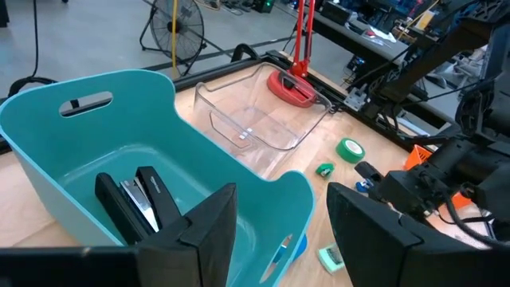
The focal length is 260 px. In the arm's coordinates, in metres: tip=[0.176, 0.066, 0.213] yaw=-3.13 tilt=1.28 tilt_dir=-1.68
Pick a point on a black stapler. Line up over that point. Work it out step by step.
Black stapler: at (136, 202)
Spot straight below the gripper: below the picture
Gap right in the picture ~ -0.081 m
Gap up in the picture ~ 0.111 m
Picture right, in the arm's axes = (cos(yaw), sin(yaw)) = (cos(-3.13), sin(-3.13)) = (-1.000, -0.012)
Picture up, in the arm's axes = (-sin(yaw), cos(yaw)) = (0.012, -1.000)
Move = gap right * picture right + gap up * picture up = -0.081 * (-1.000, -0.012) + 0.111 * (0.012, -1.000) = (0.082, -0.110) m
Goal = tip + move = (0.176, 0.066) + (0.082, -0.110) = (0.258, -0.044) m
Distance to move = sqrt(0.082**2 + (-0.110)**2) = 0.137 m
Lined up already (within 0.02 m)? 0.137 >= 0.02, so no
